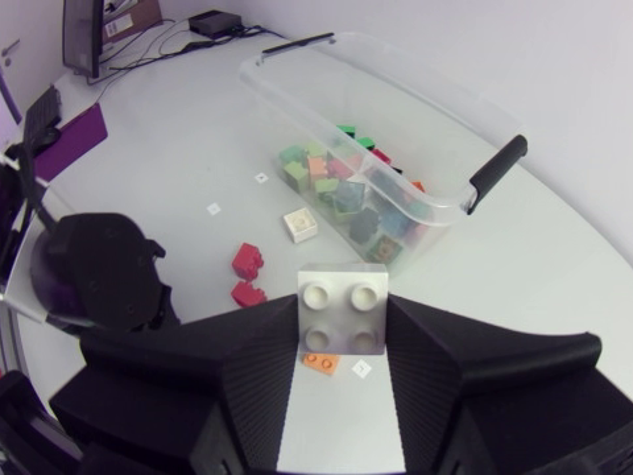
<question>Calculate the distance from the surface at (170, 127) to the surface at (239, 239). Give it in meters. Round it.</question>
<answer>0.32</answer>
<question>depth from camera for the surface at (239, 239)
Give it in meters. Round it.</question>
<answer>0.38</answer>
<question>From where this photo was taken, how far away is the surface at (236, 104), in meters? Round it.</question>
<answer>0.55</answer>
<question>Next: the surface at (545, 12) or the surface at (145, 54), which is closer to the camera?</question>
<answer>surface at (545, 12)</answer>
